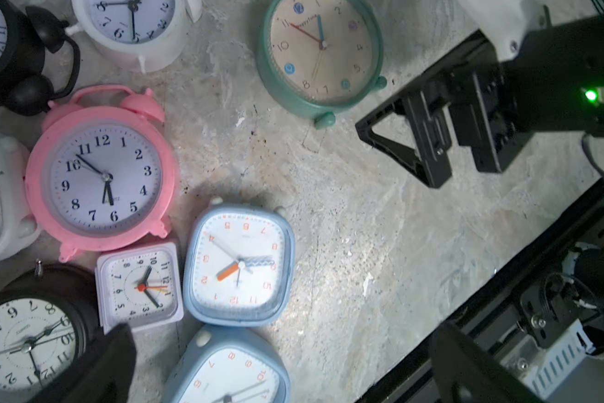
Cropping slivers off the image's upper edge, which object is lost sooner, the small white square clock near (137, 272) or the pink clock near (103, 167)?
the pink clock
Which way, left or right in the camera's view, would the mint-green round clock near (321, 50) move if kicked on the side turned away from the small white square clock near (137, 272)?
left
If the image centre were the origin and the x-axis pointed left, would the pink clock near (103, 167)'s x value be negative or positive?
positive
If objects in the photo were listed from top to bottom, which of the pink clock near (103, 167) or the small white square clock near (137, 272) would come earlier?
the pink clock
